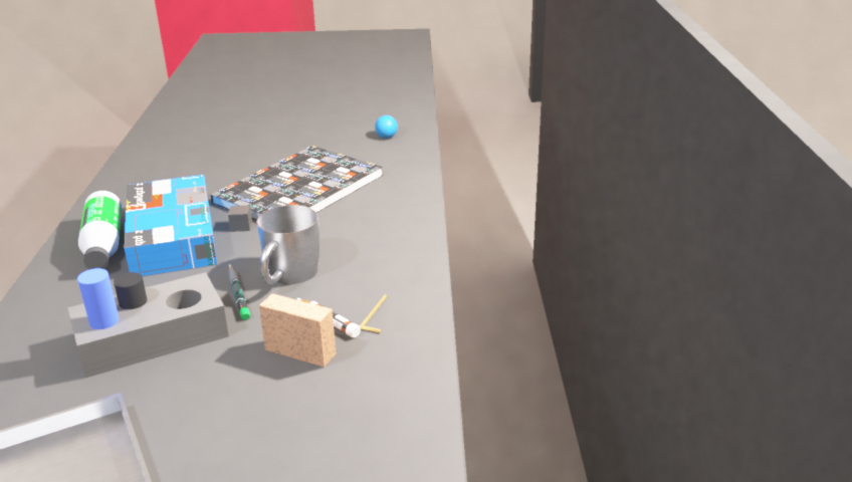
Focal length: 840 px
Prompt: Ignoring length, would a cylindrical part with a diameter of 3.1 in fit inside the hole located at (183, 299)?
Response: No

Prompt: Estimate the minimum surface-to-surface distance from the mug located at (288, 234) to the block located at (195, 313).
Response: 2.3 in

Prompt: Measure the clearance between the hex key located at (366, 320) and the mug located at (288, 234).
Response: 4.1 in

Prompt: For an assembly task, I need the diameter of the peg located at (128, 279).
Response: 1.2 in

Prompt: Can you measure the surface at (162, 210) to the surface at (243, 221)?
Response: 4.3 in

